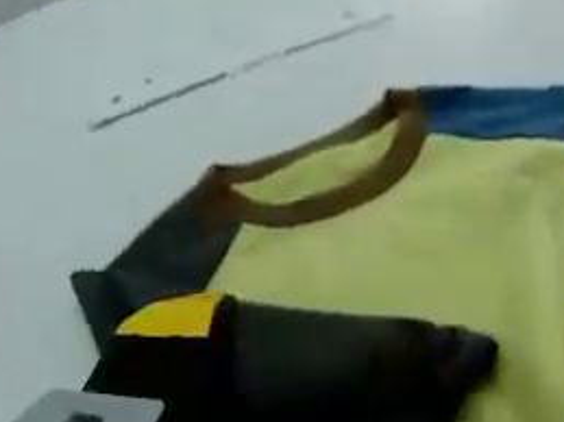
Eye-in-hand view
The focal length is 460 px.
- between the white table at pixel (16, 159) and the garment at pixel (560, 268) which is further from camera
Tell me briefly.
- The white table, by depth.
- Is the spot at (99, 29) further back in the scene than the spot at (528, 222)? Return a boolean.
- True
- Pick the farther one: the spot at (314, 90) or the spot at (240, 216). Answer in a sentence.
- The spot at (314, 90), it's more distant.
- From where this photo was taken, how far away is the brown collar at pixel (310, 181)? No need to be exact. Answer in a sentence.
- That's 24 centimeters.
- Is the spot at (25, 27) at less than 30 centimeters from the camera? Return a boolean.
- False
- Can you see whether the spot at (166, 183) or the spot at (46, 149) is farther from the camera? Answer in a sentence.
- That's the spot at (46, 149).
